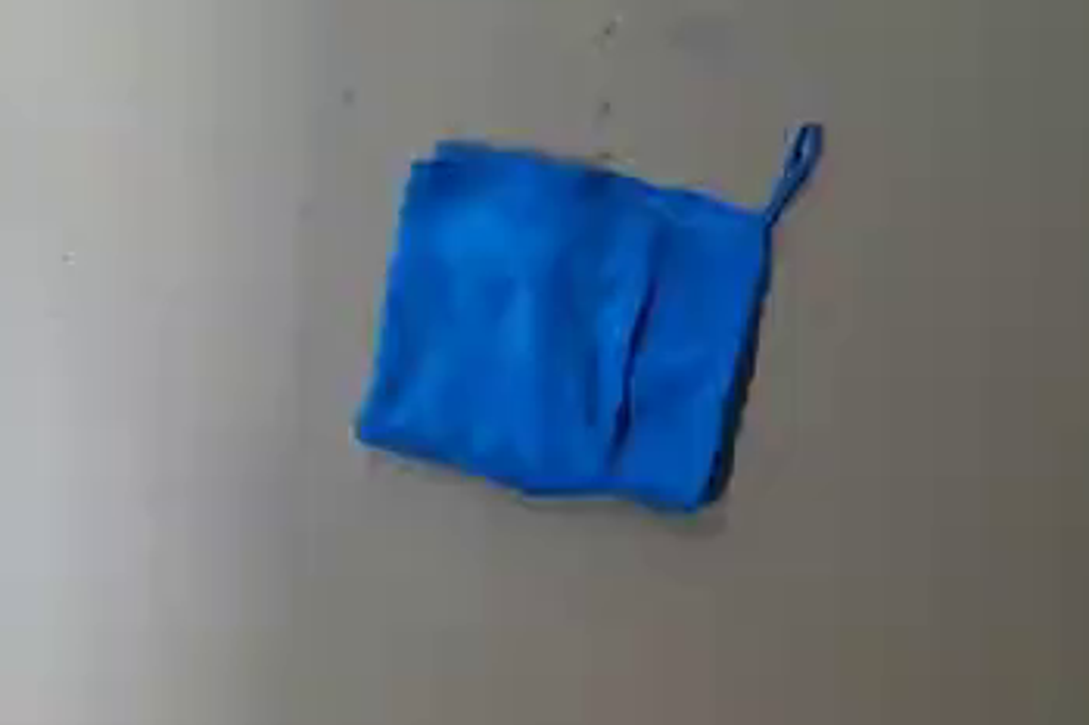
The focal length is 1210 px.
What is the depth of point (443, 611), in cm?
59.6
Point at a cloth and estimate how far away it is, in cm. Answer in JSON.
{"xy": [570, 315], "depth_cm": 55.7}
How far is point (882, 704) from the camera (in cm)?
59.3
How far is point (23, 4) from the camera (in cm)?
55.5
